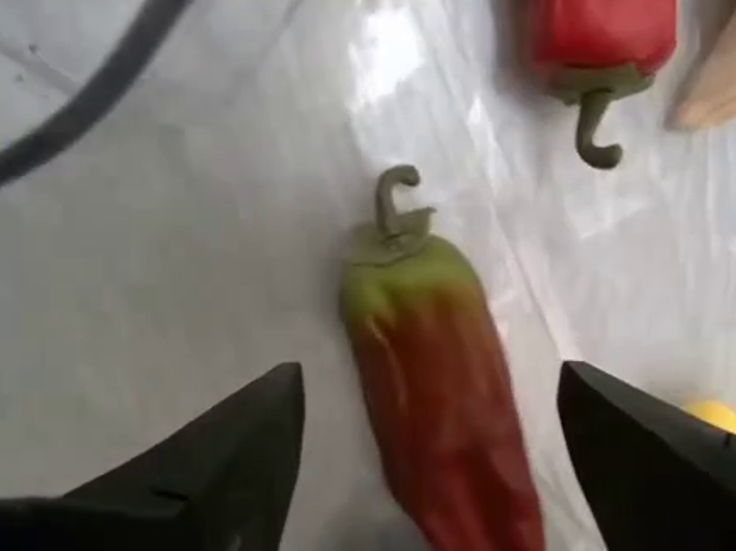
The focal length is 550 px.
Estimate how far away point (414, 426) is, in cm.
14.7
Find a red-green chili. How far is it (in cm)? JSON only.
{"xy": [440, 411], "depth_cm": 14.5}
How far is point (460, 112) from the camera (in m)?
0.155
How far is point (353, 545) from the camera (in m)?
0.175
